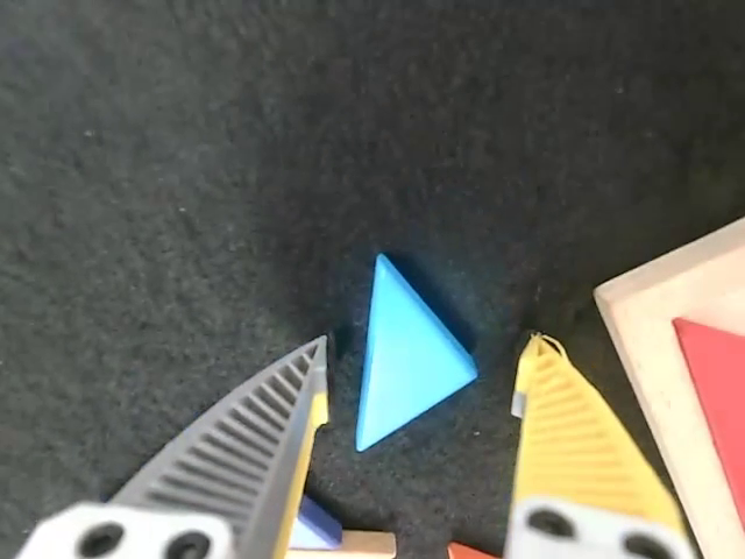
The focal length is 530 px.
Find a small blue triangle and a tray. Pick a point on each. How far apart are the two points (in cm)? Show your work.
Small blue triangle: pixel (408, 355), depth ≈ 11.1 cm
Tray: pixel (658, 312), depth ≈ 10.8 cm
Gap in the image plane ≈ 5.2 cm
Depth gap = 11.1 − 10.8 = 0.3 cm
Straight-line distance = √(gap in the image plane² + depth gap²) = √(5.2² + 0.3²) = 5.2 cm
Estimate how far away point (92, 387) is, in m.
0.121
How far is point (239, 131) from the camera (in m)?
0.098
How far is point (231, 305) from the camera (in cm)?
11.2
